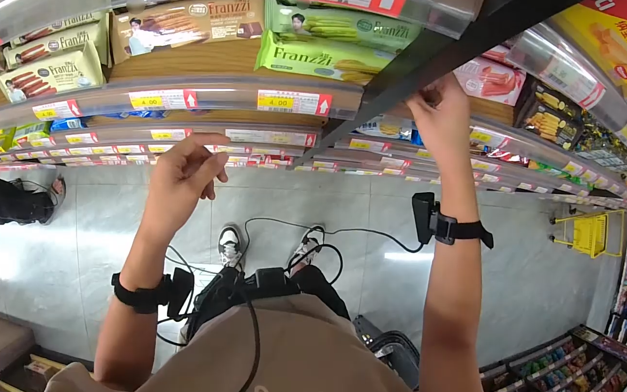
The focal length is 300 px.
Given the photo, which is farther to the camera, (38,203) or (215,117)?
(38,203)

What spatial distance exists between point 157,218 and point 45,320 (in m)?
1.817

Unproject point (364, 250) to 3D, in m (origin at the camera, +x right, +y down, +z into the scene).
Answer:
(0.262, 0.273, 1.482)

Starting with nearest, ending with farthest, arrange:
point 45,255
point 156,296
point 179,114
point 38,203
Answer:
point 156,296
point 179,114
point 38,203
point 45,255

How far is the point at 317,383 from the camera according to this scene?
30.3 centimetres

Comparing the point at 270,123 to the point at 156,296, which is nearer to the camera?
the point at 156,296

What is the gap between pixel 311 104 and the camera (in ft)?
1.230

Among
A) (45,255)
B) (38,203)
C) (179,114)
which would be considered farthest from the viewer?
(45,255)

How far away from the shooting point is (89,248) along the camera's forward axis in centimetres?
127.7

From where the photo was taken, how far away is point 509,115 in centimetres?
41.6

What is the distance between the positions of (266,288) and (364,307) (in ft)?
3.831

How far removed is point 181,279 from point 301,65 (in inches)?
12.43

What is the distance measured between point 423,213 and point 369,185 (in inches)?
43.60

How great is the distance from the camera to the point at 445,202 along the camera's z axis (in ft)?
1.164

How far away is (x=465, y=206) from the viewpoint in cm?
33.6

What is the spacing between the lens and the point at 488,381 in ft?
4.756

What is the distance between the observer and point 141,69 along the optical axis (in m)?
0.316

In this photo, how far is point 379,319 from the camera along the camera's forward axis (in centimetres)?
156.4

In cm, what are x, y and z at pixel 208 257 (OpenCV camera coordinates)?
(-50.1, 29.3, 134.7)

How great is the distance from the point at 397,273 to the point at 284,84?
1442 mm

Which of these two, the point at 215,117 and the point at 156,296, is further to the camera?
the point at 215,117

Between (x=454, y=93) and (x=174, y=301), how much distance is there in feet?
1.473

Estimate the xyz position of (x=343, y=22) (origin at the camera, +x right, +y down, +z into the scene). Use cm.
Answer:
(4.3, -20.9, 31.5)
